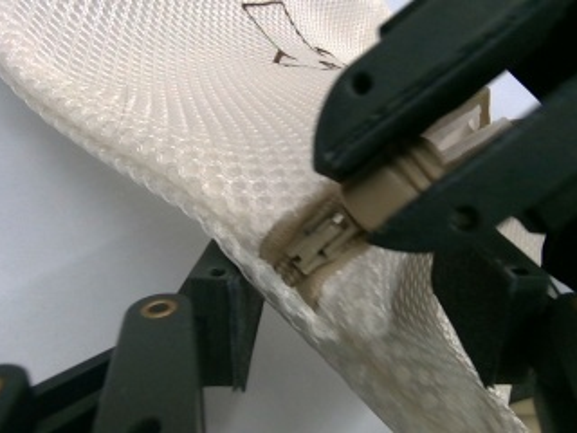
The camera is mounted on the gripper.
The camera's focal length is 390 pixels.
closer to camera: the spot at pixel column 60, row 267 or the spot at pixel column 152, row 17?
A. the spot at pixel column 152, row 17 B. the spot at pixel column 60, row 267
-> B.
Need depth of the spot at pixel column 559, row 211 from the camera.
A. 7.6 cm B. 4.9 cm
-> B.
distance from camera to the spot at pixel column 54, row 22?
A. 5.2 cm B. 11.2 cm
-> B.
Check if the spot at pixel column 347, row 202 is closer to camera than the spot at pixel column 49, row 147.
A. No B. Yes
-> B.
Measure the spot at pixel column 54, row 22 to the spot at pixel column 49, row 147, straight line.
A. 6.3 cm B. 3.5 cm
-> B.
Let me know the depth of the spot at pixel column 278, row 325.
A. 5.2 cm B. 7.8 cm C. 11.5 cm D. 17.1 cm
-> C.
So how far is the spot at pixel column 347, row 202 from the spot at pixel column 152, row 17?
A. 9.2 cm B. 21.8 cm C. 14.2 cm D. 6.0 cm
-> C.
